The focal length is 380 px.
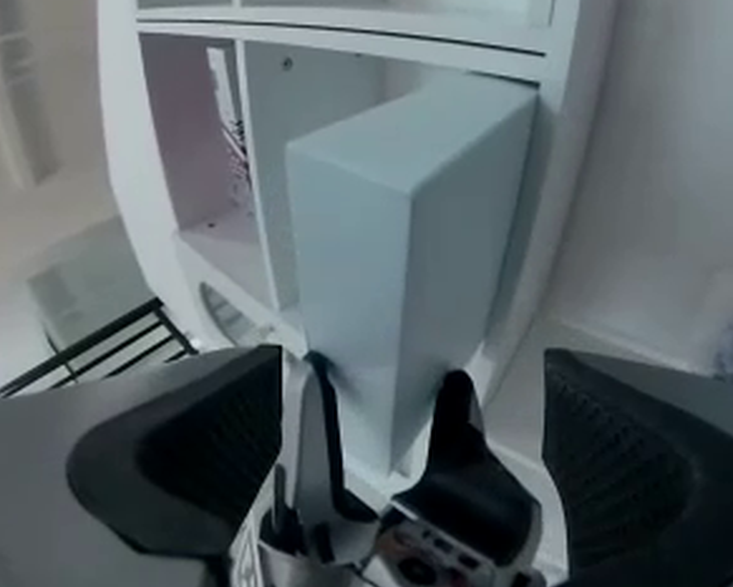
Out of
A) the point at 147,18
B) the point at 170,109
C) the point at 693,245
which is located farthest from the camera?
the point at 170,109

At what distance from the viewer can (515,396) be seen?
0.493 metres

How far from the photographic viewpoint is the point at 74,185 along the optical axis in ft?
12.377

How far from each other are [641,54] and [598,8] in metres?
0.174

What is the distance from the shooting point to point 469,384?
0.270 m

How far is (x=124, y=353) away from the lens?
9.037ft

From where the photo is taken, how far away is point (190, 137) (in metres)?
0.672

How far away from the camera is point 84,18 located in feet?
10.094

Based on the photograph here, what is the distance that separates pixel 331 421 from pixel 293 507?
0.160ft

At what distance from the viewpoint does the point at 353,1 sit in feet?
1.333

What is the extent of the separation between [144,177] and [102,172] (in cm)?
326.0

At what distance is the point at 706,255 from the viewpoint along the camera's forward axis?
38.5 cm

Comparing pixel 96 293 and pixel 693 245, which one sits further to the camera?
pixel 96 293

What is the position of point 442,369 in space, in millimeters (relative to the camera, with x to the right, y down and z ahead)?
(51, 54, 272)

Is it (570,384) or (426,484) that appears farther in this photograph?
(426,484)

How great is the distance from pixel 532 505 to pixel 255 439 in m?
0.192

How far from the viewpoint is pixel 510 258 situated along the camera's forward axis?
11.32 inches

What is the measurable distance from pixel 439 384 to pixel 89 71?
17.017ft

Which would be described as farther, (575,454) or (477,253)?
(477,253)

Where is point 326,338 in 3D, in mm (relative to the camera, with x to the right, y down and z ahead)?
(-22, 25, 218)

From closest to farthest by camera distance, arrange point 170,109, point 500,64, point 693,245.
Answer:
point 500,64 < point 693,245 < point 170,109

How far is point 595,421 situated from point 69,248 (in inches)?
181.25

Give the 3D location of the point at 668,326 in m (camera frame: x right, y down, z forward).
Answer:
(0.432, 0.077, 0.476)
